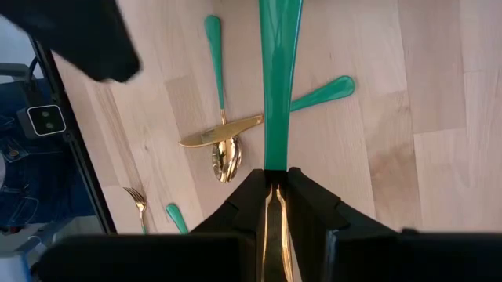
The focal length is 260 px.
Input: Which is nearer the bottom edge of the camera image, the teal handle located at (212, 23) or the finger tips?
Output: the finger tips
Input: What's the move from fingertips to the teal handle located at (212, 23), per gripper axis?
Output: 5.7 centimetres left, 8.0 centimetres up, 23.8 centimetres forward
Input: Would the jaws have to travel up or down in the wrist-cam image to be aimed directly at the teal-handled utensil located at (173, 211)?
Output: down
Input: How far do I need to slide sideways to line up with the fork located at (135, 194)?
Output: 19.7 centimetres left
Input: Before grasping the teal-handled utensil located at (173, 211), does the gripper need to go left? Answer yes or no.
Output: yes
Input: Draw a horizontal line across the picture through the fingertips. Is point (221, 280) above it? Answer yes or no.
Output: no
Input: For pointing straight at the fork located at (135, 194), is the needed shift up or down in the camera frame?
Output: down
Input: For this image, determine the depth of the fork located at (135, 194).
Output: 41.0 centimetres
